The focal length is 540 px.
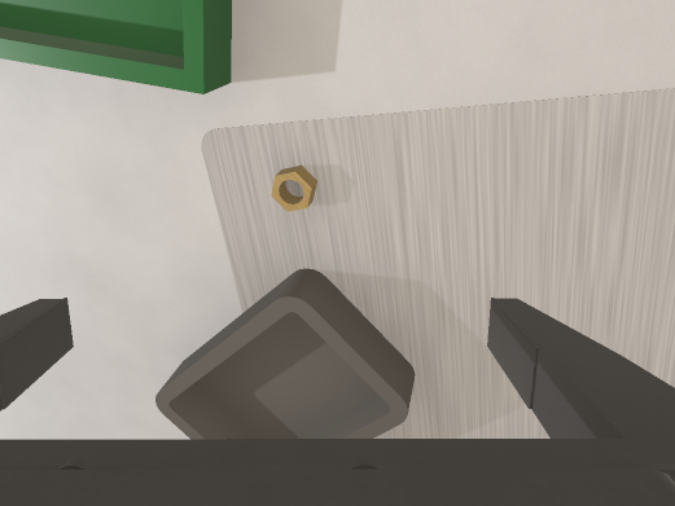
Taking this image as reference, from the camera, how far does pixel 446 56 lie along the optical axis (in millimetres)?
191

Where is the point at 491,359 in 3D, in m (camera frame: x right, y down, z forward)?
(0.069, 0.048, 0.243)

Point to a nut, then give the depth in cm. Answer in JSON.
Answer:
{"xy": [289, 198], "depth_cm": 22.7}

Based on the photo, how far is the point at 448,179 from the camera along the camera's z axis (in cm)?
21.1

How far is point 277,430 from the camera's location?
0.29m

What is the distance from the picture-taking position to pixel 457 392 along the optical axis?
0.842ft

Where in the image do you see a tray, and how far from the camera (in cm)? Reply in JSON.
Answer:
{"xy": [292, 372], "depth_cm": 27.3}

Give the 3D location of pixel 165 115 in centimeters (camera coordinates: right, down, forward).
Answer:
(-7.3, -5.8, 22.9)

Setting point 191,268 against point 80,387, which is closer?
point 191,268

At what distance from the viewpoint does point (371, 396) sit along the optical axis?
26.6cm

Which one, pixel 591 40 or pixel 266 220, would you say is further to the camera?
pixel 266 220

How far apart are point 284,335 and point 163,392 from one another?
0.07 metres

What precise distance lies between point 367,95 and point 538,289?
0.343 feet

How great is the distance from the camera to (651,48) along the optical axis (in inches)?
6.89

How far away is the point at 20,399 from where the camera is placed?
0.35 meters

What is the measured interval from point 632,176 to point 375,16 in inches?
4.25

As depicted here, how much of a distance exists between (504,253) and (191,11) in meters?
0.15

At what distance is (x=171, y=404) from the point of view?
0.28m

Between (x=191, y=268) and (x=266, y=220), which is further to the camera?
(x=191, y=268)
